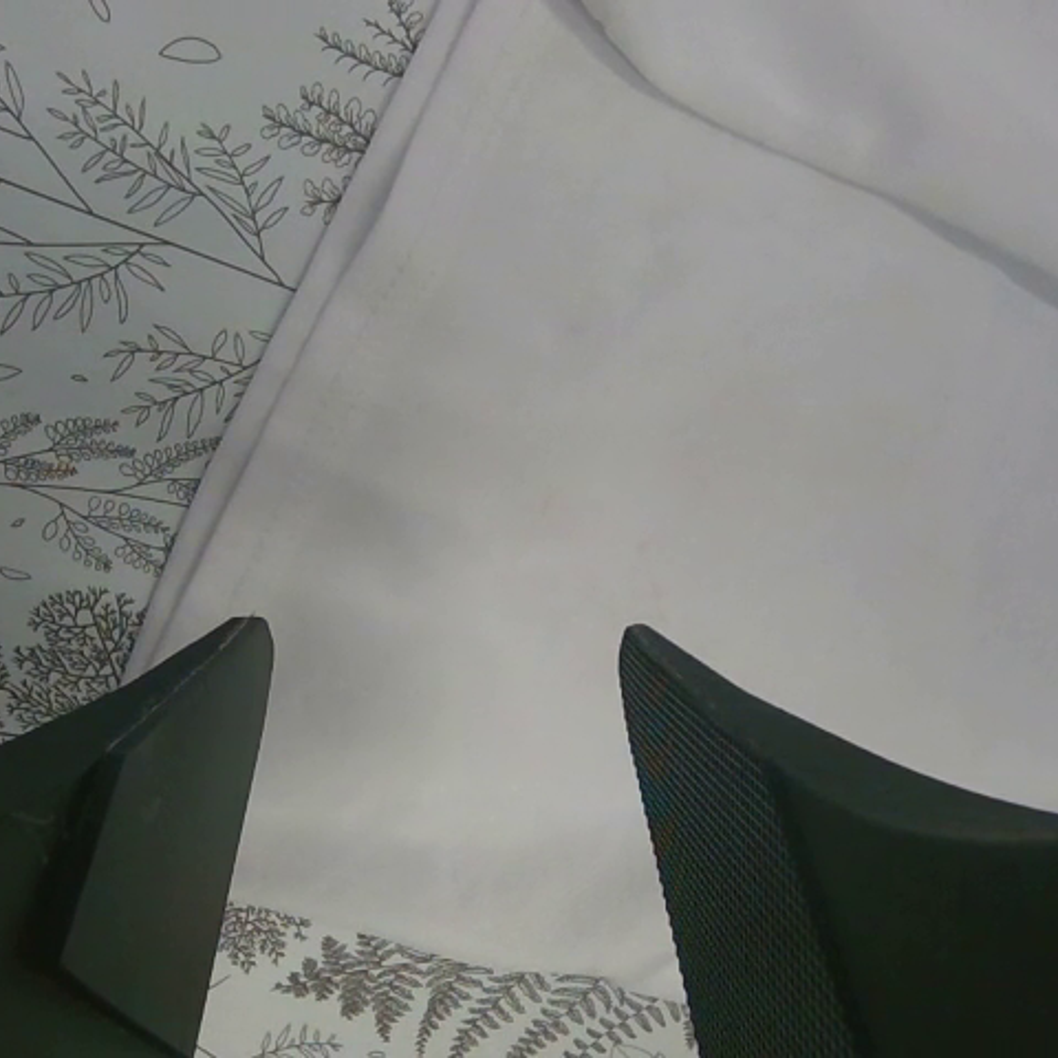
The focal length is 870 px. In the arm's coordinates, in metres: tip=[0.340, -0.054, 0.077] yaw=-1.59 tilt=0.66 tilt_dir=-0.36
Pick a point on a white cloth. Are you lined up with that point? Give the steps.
White cloth: pixel (631, 369)
Going straight down, the gripper lands at: (376, 549)
Gap right in the picture ~ 0.062 m
Gap up in the picture ~ 0.041 m
Picture right, in the arm's axes = (cos(yaw), sin(yaw)) = (cos(-1.59), sin(-1.59)) = (-0.019, -1.000)
Picture up, in the arm's axes = (-sin(yaw), cos(yaw)) = (1.000, -0.019)
Move = gap right * picture right + gap up * picture up = 0.062 * (-0.019, -1.000) + 0.041 * (1.000, -0.019) = (0.040, -0.063) m
Target = tip + move = (0.340, -0.054) + (0.040, -0.063) = (0.380, -0.117) m
Length of the move = sqrt(0.040**2 + (-0.063)**2) = 0.075 m
Lined up (within 0.02 m)? 0.075 >= 0.02, so no
